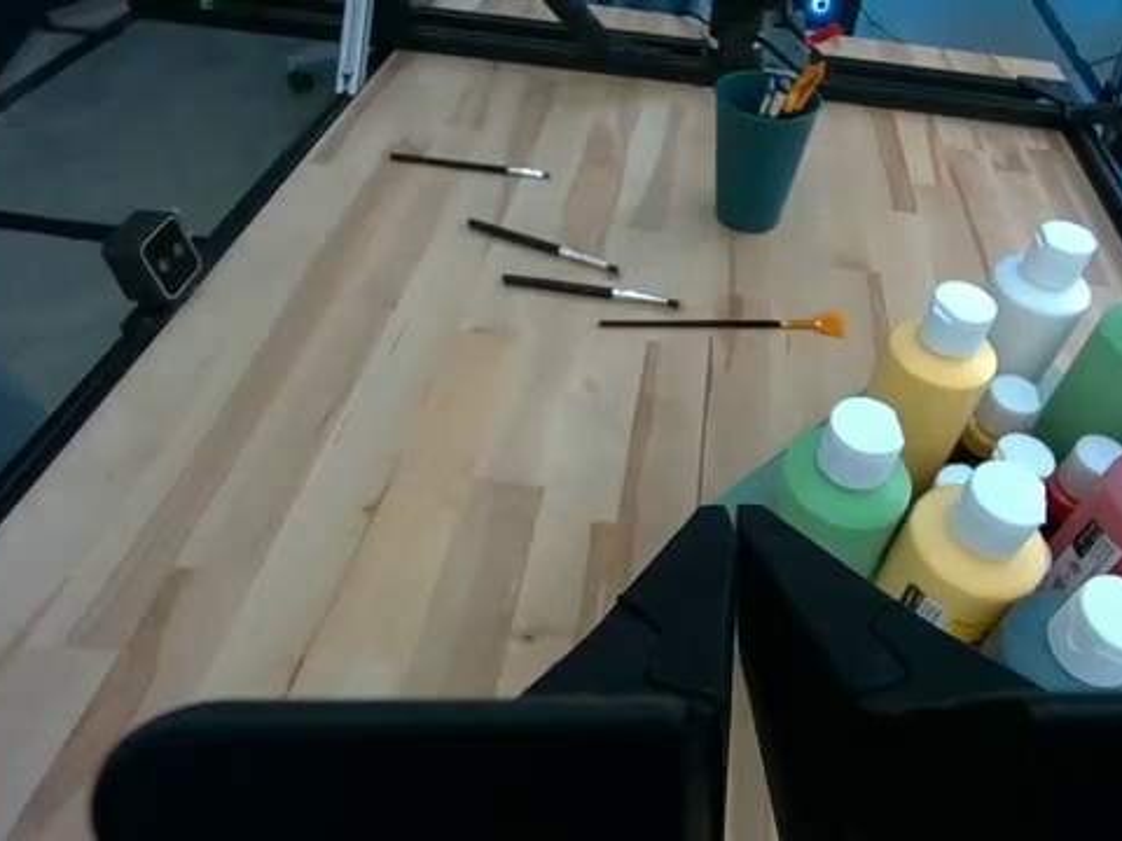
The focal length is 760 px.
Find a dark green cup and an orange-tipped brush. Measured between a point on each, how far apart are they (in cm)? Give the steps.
Dark green cup: at (760, 141), depth ~ 56.4 cm
Orange-tipped brush: at (828, 323), depth ~ 55.8 cm
Offset across the image ~ 14.5 cm
Depth offset = 56.4 - 55.8 = 0.6 cm
Straight-line distance = sqrt(offset across the image**2 + depth offset**2) = sqrt(14.5**2 + 0.6**2) = 14.5 cm
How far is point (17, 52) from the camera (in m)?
2.279
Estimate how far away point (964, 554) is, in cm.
26.2
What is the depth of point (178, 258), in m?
0.501
